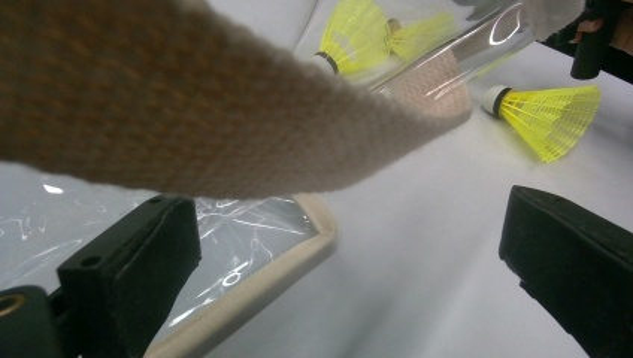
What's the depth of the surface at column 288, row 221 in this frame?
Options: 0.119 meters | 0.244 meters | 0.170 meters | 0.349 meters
0.170 meters
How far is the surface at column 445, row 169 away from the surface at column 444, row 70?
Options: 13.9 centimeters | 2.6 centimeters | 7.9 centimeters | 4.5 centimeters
13.9 centimeters
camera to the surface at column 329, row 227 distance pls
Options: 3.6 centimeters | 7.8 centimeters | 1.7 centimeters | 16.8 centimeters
16.8 centimeters
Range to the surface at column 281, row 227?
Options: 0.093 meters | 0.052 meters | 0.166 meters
0.166 meters
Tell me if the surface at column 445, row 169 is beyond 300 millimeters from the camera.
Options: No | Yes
No
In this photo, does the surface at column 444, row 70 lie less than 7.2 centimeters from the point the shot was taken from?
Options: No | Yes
No
